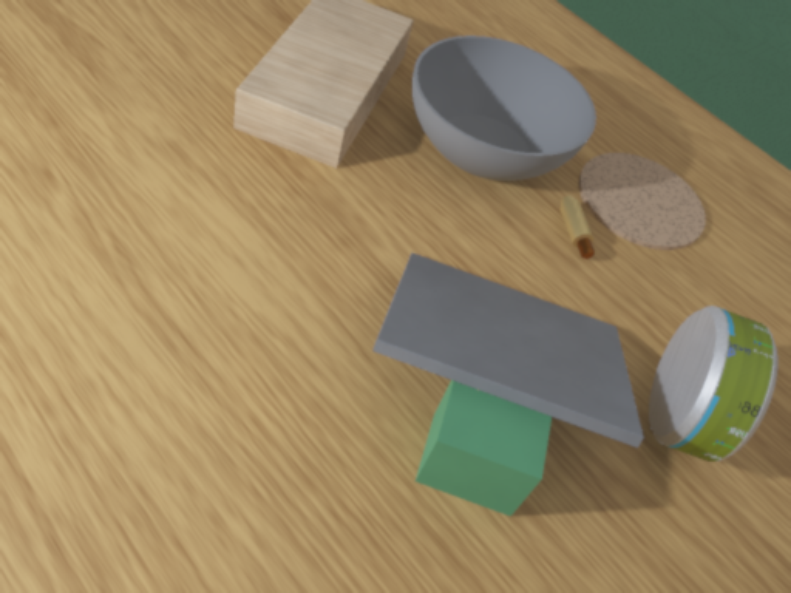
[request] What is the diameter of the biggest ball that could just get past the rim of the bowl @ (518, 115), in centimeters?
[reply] 13.4
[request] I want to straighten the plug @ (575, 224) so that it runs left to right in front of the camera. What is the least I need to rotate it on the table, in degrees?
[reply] 83
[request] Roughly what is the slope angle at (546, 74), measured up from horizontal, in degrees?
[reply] 77
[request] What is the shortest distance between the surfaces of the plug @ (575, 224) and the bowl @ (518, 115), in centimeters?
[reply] 2.2
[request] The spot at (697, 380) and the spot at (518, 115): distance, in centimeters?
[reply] 29.1
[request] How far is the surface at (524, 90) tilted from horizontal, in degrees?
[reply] 57
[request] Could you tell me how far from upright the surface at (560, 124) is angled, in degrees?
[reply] 33
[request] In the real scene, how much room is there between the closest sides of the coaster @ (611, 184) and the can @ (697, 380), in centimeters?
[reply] 11.0
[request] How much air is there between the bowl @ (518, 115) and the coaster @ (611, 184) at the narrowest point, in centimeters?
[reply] 2.7
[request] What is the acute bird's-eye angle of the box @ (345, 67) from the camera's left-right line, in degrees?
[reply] 72
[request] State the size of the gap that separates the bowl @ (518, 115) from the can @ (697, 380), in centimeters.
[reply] 14.4
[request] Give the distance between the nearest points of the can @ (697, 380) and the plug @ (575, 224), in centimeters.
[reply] 8.9
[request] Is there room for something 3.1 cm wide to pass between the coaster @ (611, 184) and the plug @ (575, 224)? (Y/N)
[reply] N.
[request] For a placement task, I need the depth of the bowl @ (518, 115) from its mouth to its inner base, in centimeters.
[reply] 5.1
